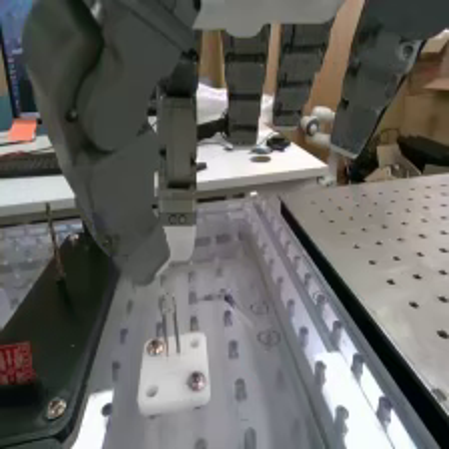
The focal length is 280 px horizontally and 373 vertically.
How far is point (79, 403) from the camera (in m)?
0.149
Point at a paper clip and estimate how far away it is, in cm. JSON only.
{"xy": [177, 333], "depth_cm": 17.6}
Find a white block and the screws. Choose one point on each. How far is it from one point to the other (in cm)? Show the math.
White block: at (173, 389), depth ≈ 14.9 cm
Screws: at (197, 381), depth ≈ 15.1 cm
Offset in the image plane ≈ 1.3 cm
Depth offset = 15.1 - 14.9 = 0.2 cm
Straight-line distance = √(offset in the image plane² + depth offset²) = √(1.3² + 0.2²) = 1.3 cm
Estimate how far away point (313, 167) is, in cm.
69.3
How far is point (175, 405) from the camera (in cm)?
14.6
